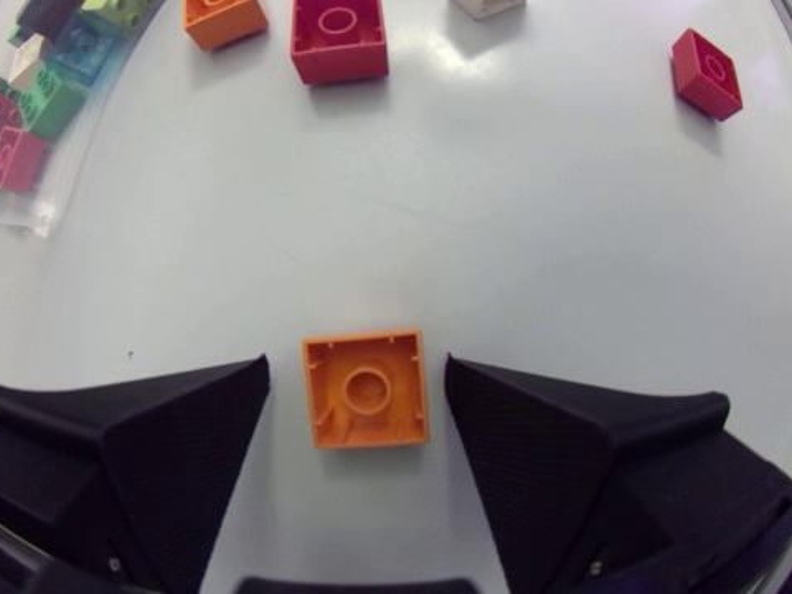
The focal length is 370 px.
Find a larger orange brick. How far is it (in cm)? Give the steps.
Pixel: (365, 381)
Endpoints: (310, 395), (425, 385)
Size in pixels = √((425 − 310)² + (395 − 385)²) = 115 px
Real size ≈ 3.2 cm
Distance = focal length × real size / size in pixels = 370 × 3.2 / 115 = 10.3 cm
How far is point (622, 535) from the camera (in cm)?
3.4
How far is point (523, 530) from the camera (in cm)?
6.1
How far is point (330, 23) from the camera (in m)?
0.113
